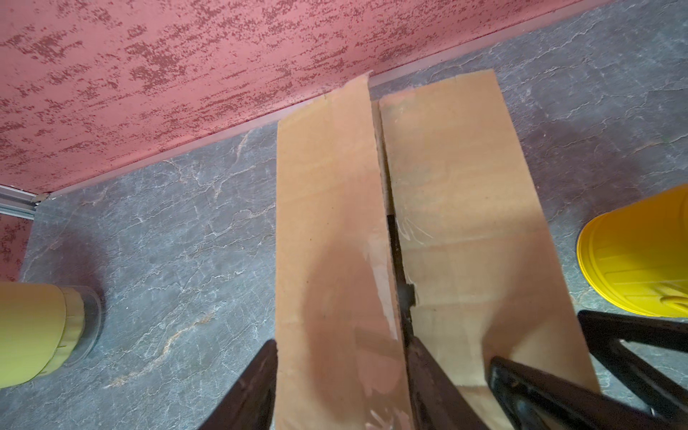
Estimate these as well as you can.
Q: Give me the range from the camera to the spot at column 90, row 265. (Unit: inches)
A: That's 14.9in.
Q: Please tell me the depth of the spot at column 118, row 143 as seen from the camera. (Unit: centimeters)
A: About 40.5cm from the camera.
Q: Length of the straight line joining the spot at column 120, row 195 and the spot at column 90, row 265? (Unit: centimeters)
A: The distance is about 11.1cm.
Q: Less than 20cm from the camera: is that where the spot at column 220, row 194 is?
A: No.
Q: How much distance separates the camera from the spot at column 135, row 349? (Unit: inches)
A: Roughly 12.6in from the viewpoint.
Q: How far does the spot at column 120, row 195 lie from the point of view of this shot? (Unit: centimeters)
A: 40.9cm or so.
